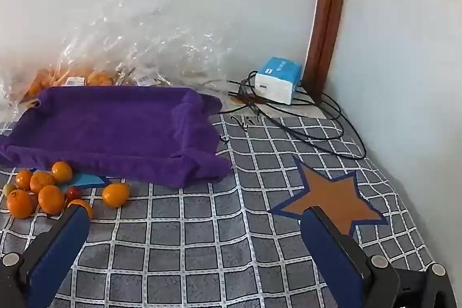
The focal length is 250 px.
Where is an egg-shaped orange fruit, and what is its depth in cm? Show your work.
Location: (117, 193)
Endpoints: (101, 195), (129, 195)
Size in the image = 129 - 101 = 28 px
True size ≈ 3.7 cm
Depth = focal length × true size / size in the image = 250 × 3.7 / 28 = 33.0 cm
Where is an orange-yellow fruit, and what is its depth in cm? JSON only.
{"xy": [49, 198], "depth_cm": 28.4}
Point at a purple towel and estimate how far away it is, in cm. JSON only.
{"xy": [155, 134], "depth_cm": 42.9}
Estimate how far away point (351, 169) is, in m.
0.382
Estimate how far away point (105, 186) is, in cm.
34.3
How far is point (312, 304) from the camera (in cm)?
20.8
